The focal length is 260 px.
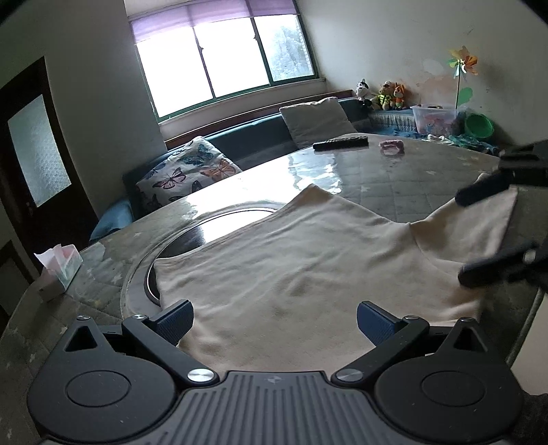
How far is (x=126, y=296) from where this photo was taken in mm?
302

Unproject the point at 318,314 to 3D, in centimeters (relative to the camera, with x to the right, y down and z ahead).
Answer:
(3.5, 6.1, 20.0)

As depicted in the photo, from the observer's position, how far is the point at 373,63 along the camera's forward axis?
1.910 m

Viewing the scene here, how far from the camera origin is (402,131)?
1.821 metres

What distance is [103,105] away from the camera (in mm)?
1415

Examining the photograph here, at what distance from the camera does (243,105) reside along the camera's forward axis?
7.973 ft

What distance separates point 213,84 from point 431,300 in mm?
2893

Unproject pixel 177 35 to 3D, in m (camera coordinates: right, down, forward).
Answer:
(-1.047, -2.199, 1.905)

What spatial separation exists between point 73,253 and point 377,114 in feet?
8.122

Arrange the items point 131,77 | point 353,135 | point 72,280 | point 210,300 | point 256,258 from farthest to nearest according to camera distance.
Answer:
point 131,77
point 353,135
point 72,280
point 256,258
point 210,300

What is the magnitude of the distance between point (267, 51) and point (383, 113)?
5.105ft

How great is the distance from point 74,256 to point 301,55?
3.241 metres

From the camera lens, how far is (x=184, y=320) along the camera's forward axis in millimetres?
123

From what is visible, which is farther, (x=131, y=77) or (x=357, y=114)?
(x=357, y=114)

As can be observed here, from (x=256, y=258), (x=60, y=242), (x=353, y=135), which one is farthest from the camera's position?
(x=60, y=242)

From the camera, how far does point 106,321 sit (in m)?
0.261

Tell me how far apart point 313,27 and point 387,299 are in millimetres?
3335

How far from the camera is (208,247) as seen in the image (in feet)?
1.162

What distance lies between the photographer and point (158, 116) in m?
2.236

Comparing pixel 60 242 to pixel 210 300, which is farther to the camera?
pixel 60 242

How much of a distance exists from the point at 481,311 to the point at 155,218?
61.0 centimetres

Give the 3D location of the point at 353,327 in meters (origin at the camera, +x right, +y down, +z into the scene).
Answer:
(0.059, 0.066, 0.179)

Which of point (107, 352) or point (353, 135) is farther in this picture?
point (353, 135)
